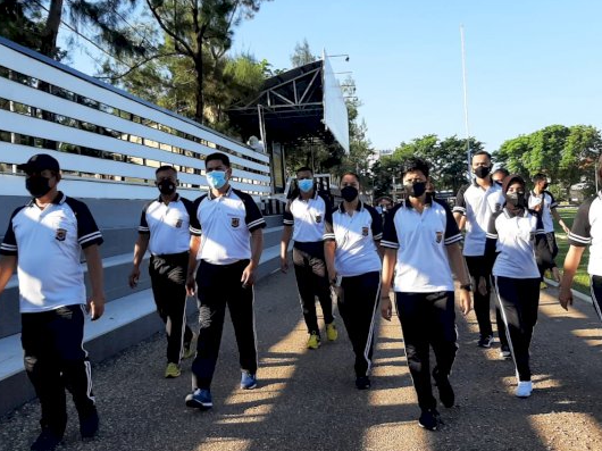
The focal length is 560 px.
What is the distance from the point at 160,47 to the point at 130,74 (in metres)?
2.25

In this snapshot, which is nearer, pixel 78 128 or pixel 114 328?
pixel 114 328

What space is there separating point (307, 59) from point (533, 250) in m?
39.7

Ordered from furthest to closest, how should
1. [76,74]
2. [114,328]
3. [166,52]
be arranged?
[166,52]
[76,74]
[114,328]

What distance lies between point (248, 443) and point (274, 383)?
47.8 inches

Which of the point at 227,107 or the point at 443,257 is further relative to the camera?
the point at 227,107

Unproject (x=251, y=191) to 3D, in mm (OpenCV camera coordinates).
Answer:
(-1775, -1236, 19945)

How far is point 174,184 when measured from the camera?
5276 millimetres

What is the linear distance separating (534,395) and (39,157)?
386 centimetres

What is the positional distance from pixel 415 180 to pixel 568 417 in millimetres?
1883

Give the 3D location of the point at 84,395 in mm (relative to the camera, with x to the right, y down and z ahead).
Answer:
(-1391, 1093, 3620)

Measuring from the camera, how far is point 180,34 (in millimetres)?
19797

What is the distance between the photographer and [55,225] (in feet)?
11.5

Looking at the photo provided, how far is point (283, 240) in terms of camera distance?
20.4ft

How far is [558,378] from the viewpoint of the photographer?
4.59 meters

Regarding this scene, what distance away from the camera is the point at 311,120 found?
86.3 feet

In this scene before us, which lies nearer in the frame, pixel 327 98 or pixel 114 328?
pixel 114 328

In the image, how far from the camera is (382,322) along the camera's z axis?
739 centimetres

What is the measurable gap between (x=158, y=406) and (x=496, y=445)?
240cm

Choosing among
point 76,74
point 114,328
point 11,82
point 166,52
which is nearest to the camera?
point 114,328

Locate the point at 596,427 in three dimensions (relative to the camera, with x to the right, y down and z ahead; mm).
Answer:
(1877, 1279, 3562)

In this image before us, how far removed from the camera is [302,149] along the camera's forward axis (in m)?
38.0

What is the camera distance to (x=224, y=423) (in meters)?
3.85
